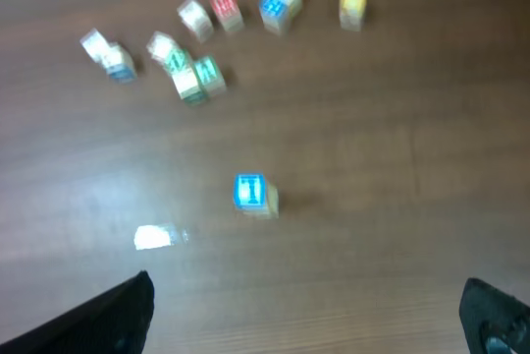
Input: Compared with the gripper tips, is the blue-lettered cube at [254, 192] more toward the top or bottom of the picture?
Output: The blue-lettered cube at [254, 192] is closer to the top edge than the gripper tips.
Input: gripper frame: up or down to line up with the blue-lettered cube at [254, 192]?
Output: You'd move down.
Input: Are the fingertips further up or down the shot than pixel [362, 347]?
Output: In the shot, the fingertips appear further up.
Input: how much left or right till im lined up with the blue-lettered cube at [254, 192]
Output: Approximately 5.5 cm left.
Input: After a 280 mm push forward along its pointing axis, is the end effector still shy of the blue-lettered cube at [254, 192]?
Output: no
